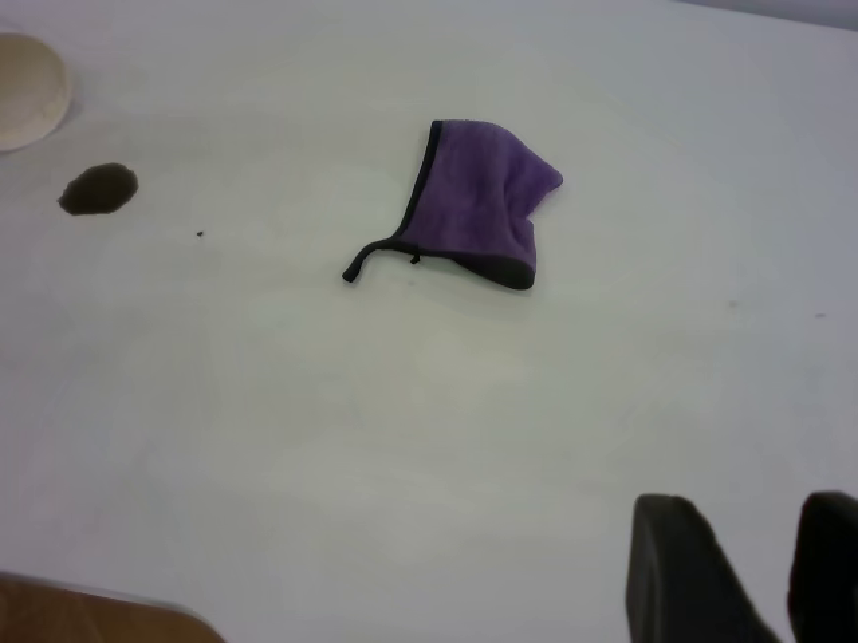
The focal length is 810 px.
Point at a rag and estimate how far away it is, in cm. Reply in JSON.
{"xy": [477, 201], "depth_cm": 57.1}
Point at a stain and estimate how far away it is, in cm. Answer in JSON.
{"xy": [97, 189], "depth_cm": 58.1}
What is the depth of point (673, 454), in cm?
50.5
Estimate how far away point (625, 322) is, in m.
0.549
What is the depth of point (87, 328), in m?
0.527
